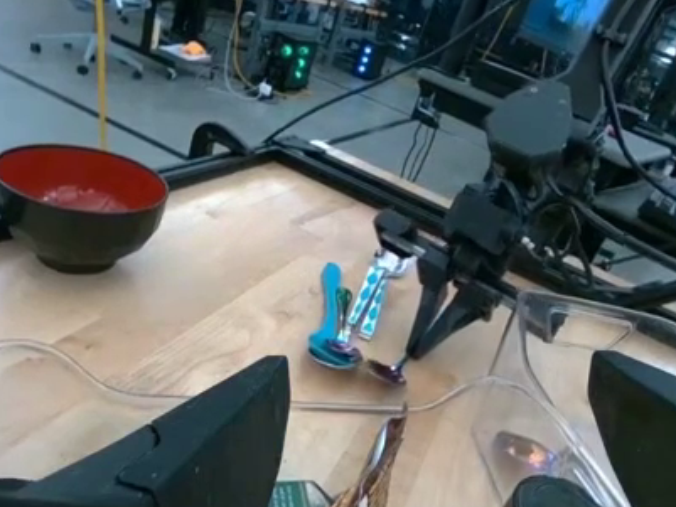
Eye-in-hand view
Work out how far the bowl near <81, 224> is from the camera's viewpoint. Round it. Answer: Estimated at 37 cm.
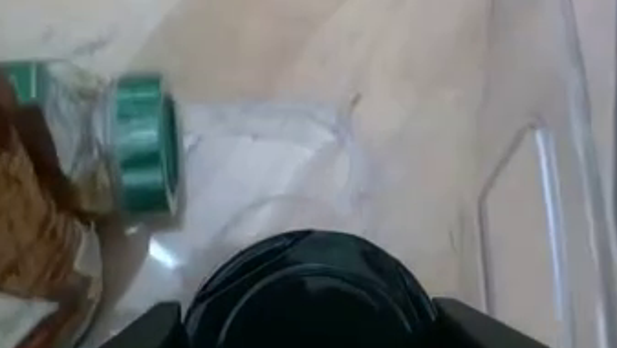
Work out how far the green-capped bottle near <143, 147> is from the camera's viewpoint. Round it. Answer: Estimated at 16 cm.
